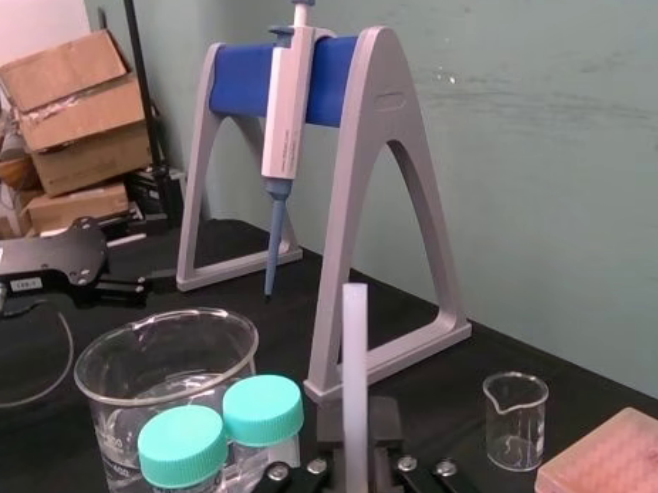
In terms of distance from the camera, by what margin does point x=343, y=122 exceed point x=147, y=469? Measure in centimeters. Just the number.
18.4
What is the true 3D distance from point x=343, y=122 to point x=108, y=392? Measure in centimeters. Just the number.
23.2
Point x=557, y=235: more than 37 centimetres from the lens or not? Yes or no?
yes
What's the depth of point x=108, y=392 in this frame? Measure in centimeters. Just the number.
30.4
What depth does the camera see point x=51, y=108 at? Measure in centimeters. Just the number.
166.7
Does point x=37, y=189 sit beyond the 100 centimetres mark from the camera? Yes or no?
yes
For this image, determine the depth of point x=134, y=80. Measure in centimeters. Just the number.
178.9
